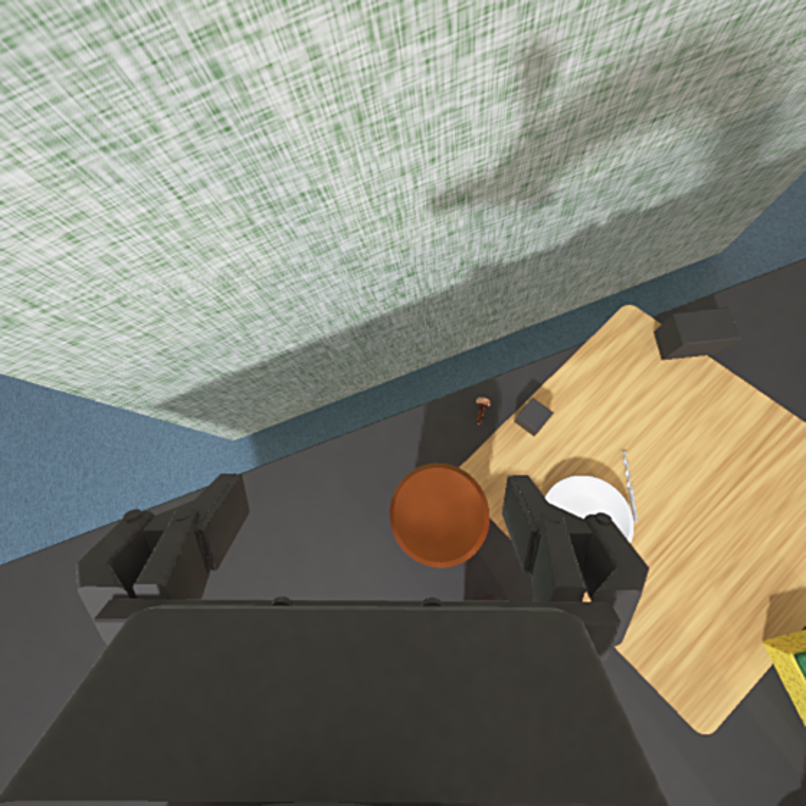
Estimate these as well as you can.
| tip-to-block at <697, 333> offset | right by 286 mm, up by 8 mm and forward by 224 mm |
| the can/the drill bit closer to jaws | the can |
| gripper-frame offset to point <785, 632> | right by 328 mm, down by 210 mm and forward by 83 mm |
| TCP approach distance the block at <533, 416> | 206 mm |
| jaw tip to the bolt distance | 264 mm |
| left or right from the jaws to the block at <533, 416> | right |
